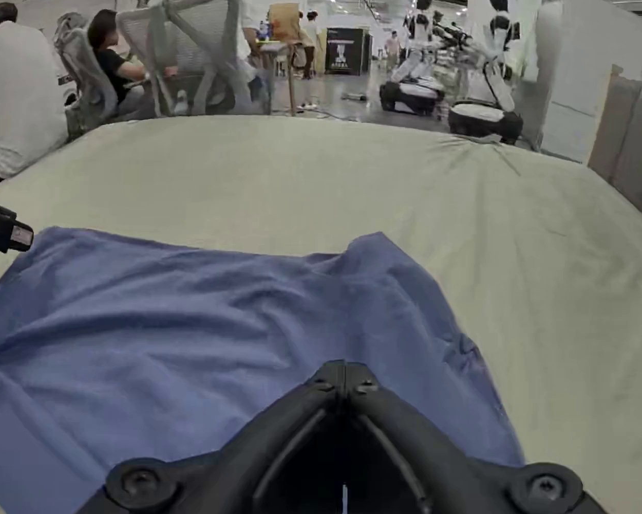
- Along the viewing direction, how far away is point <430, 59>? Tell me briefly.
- Point <430, 59> is at a depth of 271.7 centimetres.
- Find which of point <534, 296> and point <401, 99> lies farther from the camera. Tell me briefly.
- Of point <534, 296> and point <401, 99>, the more remote from the camera is point <401, 99>.
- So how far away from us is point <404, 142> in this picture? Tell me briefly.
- The estimated depth of point <404, 142> from the camera is 67.1 centimetres.
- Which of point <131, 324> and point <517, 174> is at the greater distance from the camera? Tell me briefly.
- Of the two, point <131, 324> and point <517, 174>, the farther is point <517, 174>.
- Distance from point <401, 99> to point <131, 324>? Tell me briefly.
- A straight line from point <131, 324> to point <401, 99> would be 345.9 centimetres long.
